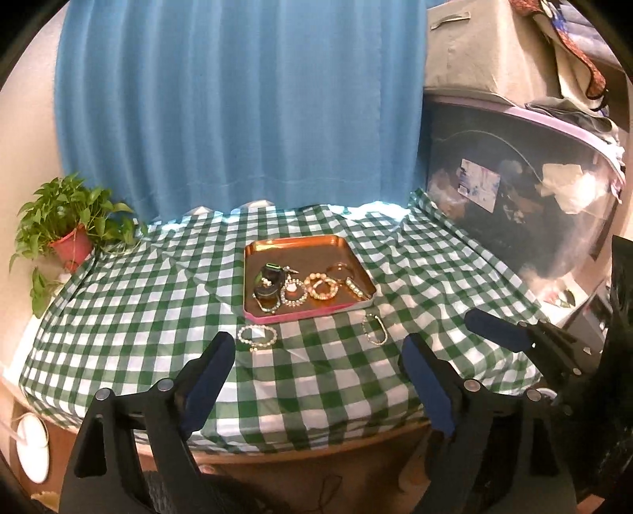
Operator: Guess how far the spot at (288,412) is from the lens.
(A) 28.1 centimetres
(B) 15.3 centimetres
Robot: A
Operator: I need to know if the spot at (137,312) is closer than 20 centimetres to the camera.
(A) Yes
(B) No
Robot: B
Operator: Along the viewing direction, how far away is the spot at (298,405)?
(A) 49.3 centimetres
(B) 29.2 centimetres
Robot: B
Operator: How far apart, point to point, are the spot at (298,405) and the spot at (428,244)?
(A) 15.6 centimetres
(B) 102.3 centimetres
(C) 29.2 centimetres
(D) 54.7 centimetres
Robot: D
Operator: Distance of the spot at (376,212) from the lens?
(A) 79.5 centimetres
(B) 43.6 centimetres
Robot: A
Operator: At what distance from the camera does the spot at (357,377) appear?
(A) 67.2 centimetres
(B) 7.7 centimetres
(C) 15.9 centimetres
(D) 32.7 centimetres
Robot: D
